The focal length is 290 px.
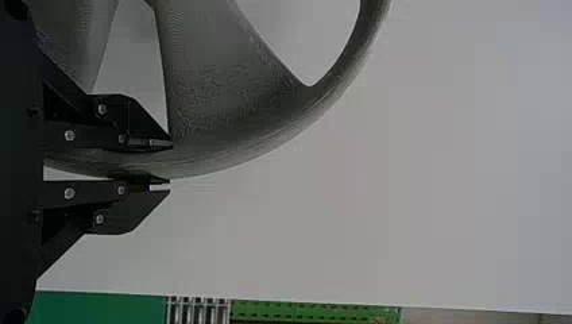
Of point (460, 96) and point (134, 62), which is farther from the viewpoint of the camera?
point (460, 96)

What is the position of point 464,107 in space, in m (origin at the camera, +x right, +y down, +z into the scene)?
(0.199, -0.064, 0.324)

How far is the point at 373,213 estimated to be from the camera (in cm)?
32.2

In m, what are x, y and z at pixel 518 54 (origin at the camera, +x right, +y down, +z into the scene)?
(0.262, -0.125, 0.327)

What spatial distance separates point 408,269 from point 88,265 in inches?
13.51

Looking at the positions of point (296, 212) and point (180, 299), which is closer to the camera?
point (296, 212)

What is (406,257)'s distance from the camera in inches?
13.01

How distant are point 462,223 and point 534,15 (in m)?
0.248

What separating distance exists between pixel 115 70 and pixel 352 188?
26.8 centimetres

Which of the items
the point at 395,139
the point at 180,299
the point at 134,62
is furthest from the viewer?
the point at 180,299

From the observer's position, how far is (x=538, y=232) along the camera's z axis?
347 mm

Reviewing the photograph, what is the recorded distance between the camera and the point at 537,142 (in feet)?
1.109

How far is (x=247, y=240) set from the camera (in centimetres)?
30.9

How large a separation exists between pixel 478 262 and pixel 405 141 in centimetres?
17.3

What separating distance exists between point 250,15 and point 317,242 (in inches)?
9.68

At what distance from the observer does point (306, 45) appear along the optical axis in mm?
299

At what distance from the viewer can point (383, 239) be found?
32.6 cm

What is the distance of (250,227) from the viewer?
12.14 inches

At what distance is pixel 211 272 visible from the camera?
1.009ft

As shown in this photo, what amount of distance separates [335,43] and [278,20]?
2.46 inches

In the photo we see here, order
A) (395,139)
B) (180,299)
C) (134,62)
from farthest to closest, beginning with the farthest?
(180,299) → (395,139) → (134,62)

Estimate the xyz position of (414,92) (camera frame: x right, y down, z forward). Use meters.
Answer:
(0.139, -0.079, 0.316)

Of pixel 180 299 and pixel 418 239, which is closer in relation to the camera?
pixel 418 239
